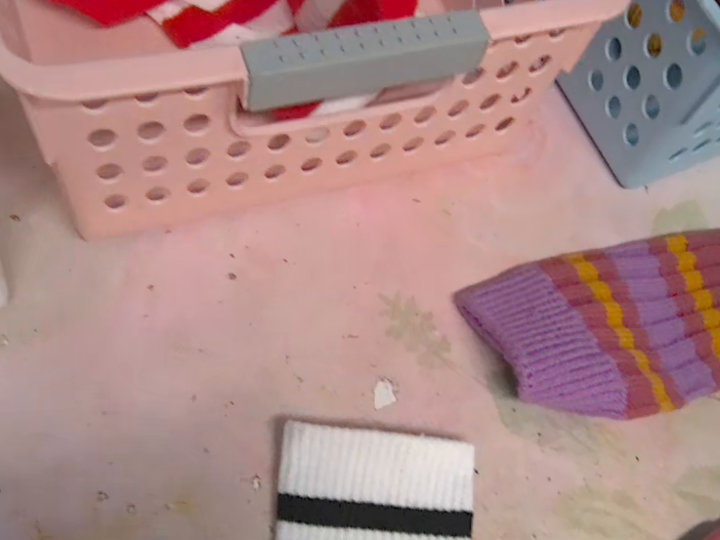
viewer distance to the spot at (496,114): 27.4 centimetres
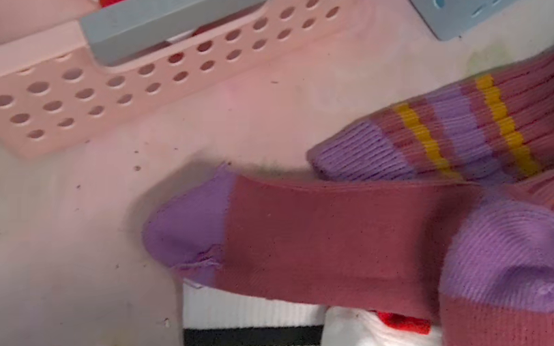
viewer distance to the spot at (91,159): 24.9 centimetres
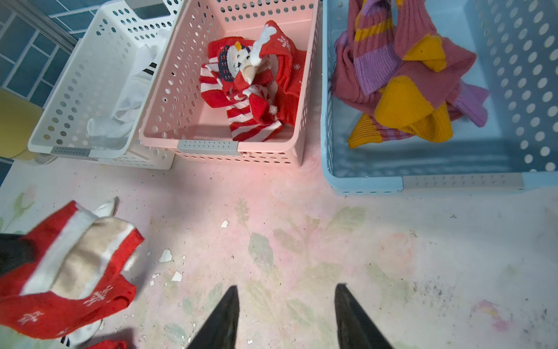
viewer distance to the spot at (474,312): 19.6 centimetres
